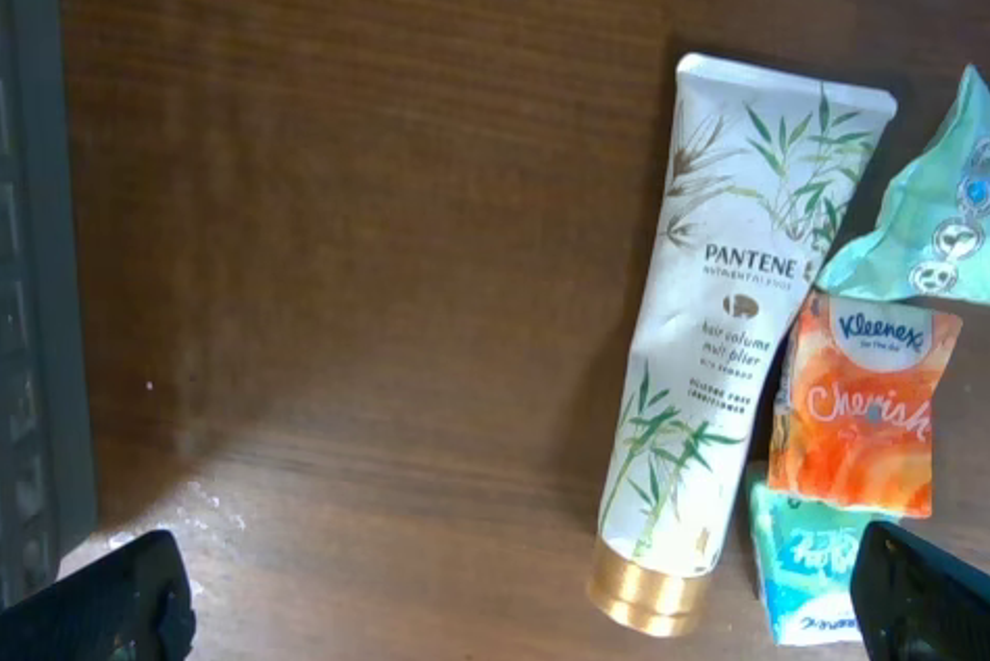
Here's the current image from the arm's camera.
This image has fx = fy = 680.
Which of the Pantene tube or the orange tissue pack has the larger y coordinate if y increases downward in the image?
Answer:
the orange tissue pack
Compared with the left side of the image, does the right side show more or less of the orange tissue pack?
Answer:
more
